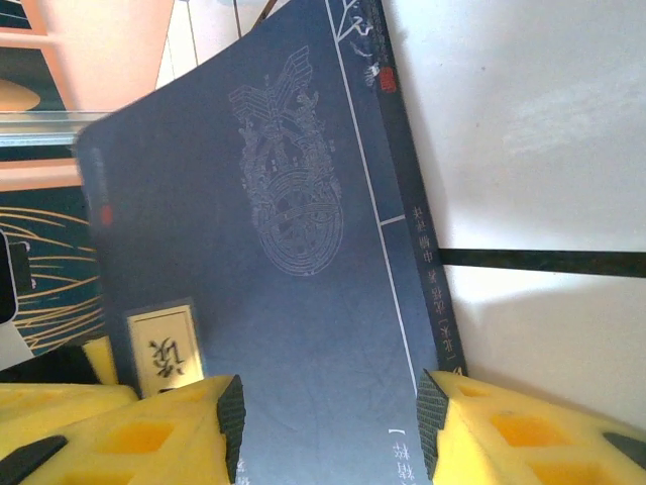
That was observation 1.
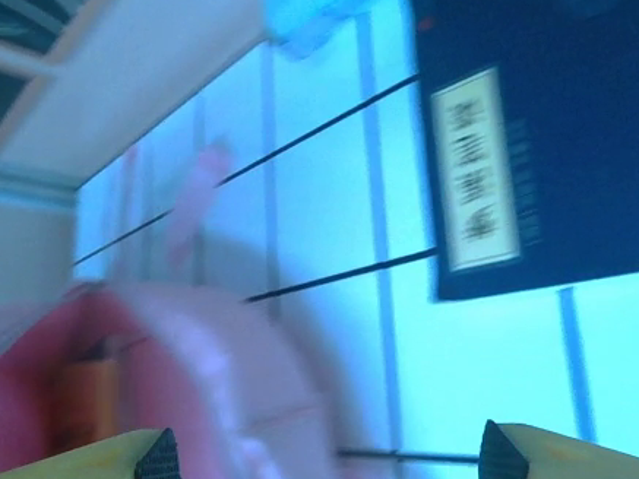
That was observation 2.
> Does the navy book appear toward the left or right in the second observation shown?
right
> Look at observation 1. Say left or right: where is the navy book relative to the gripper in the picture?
left
